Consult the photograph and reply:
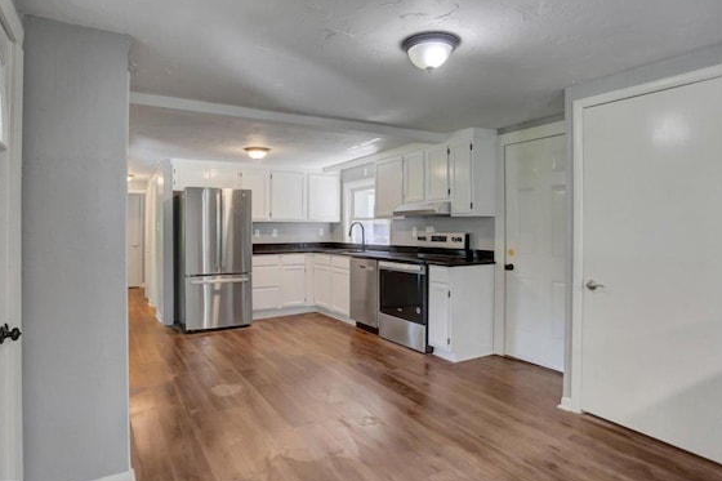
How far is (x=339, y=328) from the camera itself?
207 inches

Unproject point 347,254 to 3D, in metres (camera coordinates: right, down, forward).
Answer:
(-0.18, 0.18, 5.42)

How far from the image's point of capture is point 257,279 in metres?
5.66

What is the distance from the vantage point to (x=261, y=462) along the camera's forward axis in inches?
88.4

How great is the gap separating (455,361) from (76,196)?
10.8ft

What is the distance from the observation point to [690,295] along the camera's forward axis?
2.44m

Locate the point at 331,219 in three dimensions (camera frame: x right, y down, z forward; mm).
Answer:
(-463, -324, 6594)

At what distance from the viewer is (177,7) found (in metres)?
1.79

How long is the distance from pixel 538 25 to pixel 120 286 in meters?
2.36

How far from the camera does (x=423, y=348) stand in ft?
13.8

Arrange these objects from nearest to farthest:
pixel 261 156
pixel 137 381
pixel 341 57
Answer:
pixel 341 57 < pixel 137 381 < pixel 261 156

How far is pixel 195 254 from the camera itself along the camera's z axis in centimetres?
495

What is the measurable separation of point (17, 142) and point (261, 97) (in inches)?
63.4

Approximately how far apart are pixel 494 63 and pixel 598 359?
2.00 metres

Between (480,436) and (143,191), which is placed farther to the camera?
(143,191)

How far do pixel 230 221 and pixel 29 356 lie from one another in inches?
135

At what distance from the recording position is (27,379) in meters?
1.81

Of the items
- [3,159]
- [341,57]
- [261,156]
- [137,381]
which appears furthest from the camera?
[261,156]

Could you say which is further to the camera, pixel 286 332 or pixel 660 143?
pixel 286 332

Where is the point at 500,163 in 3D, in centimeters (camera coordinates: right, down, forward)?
(137, -76, 419)

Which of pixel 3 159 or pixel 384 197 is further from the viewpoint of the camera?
pixel 384 197

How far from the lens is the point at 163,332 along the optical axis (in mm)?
5023

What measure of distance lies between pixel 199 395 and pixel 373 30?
274 centimetres
